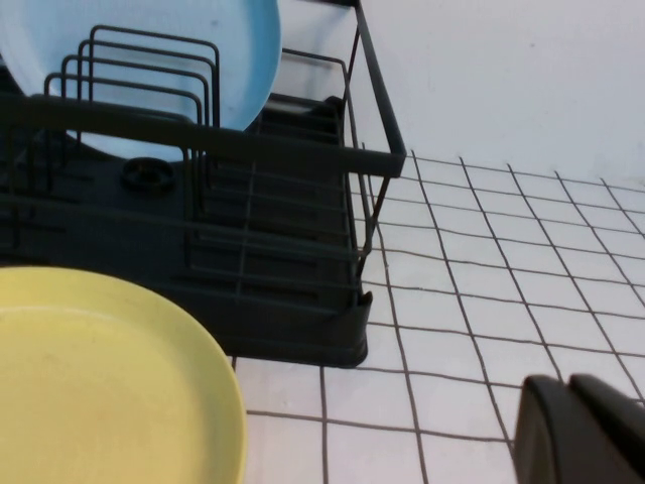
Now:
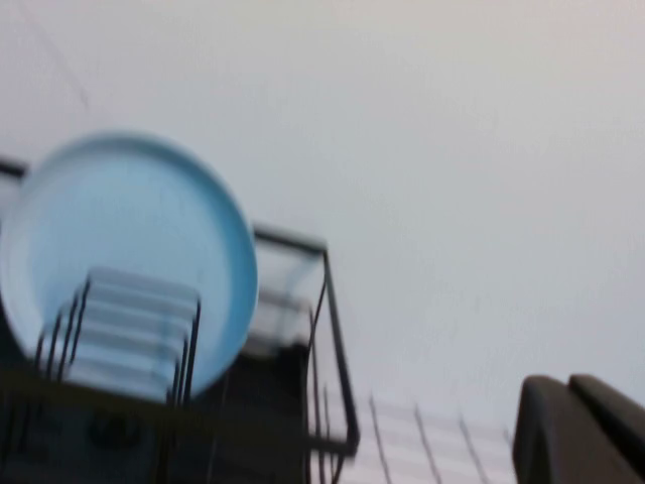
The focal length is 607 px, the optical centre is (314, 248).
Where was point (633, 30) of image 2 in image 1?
out of view
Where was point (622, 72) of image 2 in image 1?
out of view
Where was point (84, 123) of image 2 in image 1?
out of view
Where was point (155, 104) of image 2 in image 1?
out of view
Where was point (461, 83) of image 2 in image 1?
out of view
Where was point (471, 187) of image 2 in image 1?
out of view
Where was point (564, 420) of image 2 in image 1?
on the gripper
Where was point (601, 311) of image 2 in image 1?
out of view
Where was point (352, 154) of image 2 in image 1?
out of view
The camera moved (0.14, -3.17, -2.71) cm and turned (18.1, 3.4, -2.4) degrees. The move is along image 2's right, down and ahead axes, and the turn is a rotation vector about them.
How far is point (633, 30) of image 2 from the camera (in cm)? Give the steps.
Same point in image 1: out of view, so can't triangulate
Depth ≈ 45.5 cm
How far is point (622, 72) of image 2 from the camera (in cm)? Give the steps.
Same point in image 1: out of view, so can't triangulate
Depth ≈ 46.4 cm
